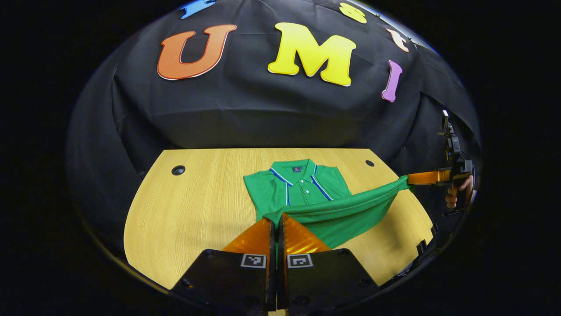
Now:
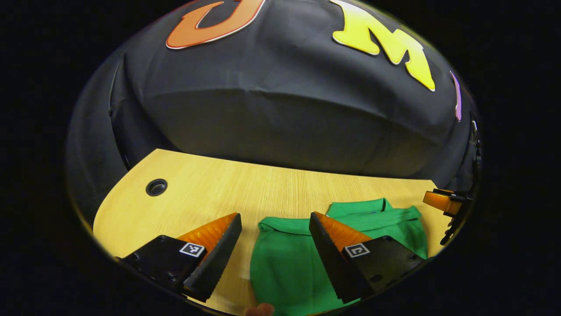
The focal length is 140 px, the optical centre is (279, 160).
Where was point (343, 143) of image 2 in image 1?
[278, 130]
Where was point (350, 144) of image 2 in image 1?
[283, 130]
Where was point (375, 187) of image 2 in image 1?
[305, 153]
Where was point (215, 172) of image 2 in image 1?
[211, 155]
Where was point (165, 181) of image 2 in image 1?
[182, 166]
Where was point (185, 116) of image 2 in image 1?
[186, 126]
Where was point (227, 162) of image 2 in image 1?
[215, 149]
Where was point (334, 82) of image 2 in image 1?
[267, 99]
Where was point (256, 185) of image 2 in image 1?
[234, 158]
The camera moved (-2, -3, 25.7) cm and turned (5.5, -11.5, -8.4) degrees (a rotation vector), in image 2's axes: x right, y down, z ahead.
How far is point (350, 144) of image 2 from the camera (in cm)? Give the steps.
In image 1: (283, 130)
Lens distortion: too large to triangulate
Depth by eye ≈ 28.6 cm
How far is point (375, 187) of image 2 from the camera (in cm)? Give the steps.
In image 1: (305, 153)
Lens distortion: too large to triangulate
Depth by eye ≈ 28.9 cm
